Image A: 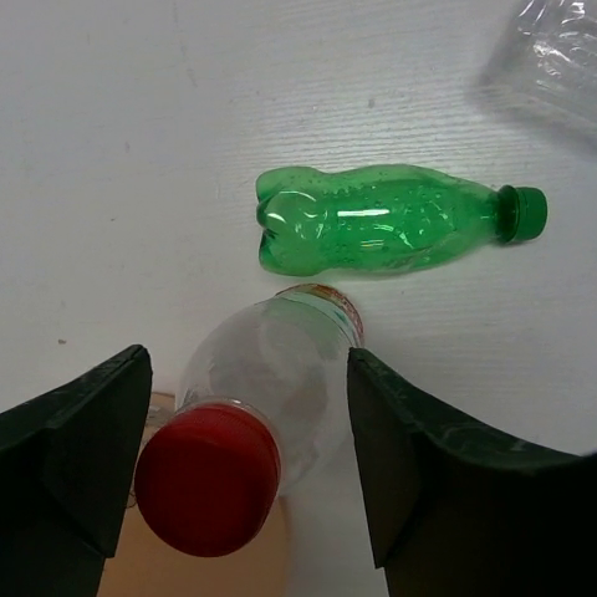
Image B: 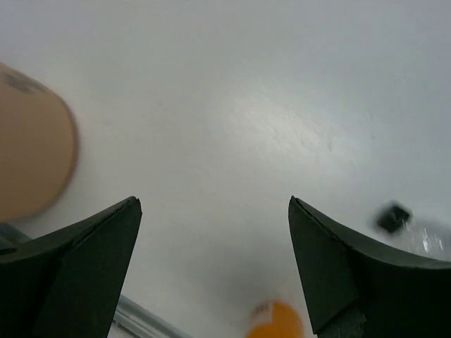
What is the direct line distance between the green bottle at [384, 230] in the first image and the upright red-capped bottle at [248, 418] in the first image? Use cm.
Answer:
17.3 cm
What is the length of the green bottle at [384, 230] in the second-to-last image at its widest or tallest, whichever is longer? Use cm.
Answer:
15.8 cm
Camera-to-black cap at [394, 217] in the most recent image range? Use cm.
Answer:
29.8 cm
